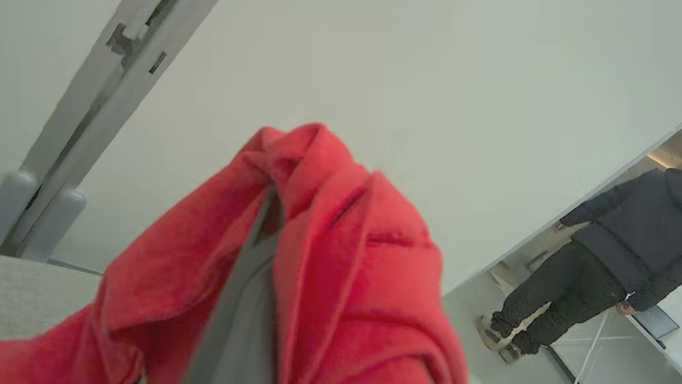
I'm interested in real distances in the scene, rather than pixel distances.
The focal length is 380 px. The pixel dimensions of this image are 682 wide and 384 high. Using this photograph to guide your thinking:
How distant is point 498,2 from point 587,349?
12.376 ft

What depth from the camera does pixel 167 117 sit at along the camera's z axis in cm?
50.7

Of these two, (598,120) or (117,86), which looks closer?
(117,86)

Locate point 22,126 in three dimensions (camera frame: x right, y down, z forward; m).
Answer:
(-0.427, -0.086, 0.437)

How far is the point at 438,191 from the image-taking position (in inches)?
32.22

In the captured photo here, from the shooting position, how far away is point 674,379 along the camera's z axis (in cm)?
312.0

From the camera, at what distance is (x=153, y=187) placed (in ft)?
1.904

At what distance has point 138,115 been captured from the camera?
0.489m

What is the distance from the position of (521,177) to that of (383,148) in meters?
0.367

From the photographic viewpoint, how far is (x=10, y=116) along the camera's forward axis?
0.424 m

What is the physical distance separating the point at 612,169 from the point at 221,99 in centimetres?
93.3

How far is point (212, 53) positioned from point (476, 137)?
50.8 cm

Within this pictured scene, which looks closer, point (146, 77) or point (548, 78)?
point (146, 77)

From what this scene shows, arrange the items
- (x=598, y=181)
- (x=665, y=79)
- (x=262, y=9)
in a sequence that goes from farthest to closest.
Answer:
(x=598, y=181), (x=665, y=79), (x=262, y=9)

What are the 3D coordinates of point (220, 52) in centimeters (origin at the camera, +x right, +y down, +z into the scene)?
(-16.0, -18.6, 47.0)

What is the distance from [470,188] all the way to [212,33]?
621 millimetres

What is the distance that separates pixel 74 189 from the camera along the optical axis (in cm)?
52.5

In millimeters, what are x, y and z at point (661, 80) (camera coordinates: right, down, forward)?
(633, -222, 797)

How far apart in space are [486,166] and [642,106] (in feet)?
1.153

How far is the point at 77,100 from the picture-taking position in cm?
44.5

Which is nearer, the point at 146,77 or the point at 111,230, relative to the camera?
the point at 146,77

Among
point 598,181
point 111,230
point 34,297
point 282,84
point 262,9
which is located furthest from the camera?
point 598,181

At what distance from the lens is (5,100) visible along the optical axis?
0.408 m
